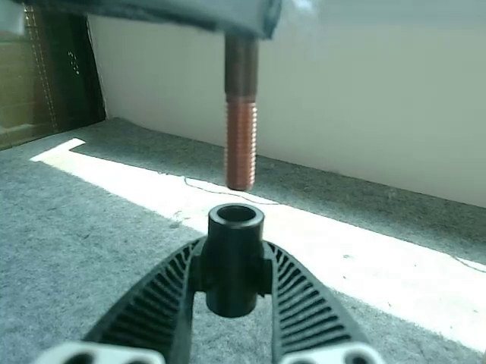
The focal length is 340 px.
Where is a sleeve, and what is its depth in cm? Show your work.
Location: (234, 243)
Edge pixels: (232, 203), (232, 317)
Size in pixels = 317 - 203 = 114 px
Physical size ≈ 4.0 cm
Depth = focal length · physical size / size in pixels = 340 · 4.0 / 114 = 11.9 cm
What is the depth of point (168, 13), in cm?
6.9
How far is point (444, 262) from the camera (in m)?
0.33
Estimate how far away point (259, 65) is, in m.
0.51
